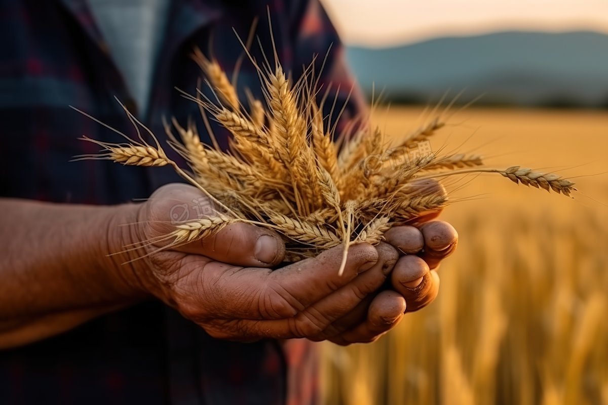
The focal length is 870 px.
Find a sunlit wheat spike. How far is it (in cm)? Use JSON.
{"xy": [128, 154], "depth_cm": 51.5}
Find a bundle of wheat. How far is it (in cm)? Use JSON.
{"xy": [306, 167], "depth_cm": 53.6}
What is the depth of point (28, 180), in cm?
67.6
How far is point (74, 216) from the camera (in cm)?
61.9
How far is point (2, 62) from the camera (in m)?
0.675
